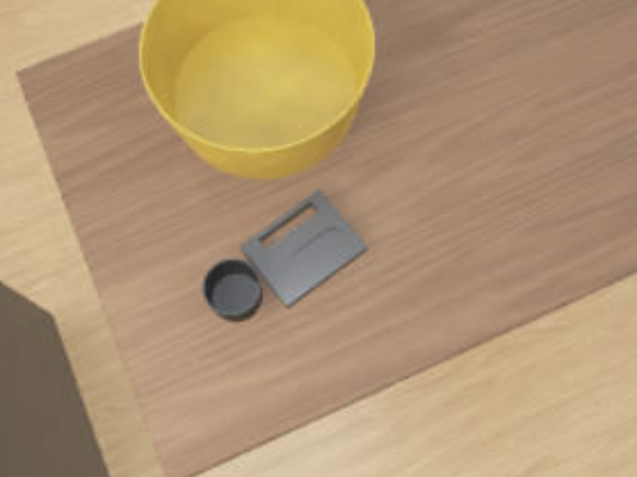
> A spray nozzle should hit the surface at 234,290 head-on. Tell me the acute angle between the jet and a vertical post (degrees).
1
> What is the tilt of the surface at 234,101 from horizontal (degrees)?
0
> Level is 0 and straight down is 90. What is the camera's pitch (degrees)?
70
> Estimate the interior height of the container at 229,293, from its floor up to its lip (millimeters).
44
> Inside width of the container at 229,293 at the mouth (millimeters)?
59
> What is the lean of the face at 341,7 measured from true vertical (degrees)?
9
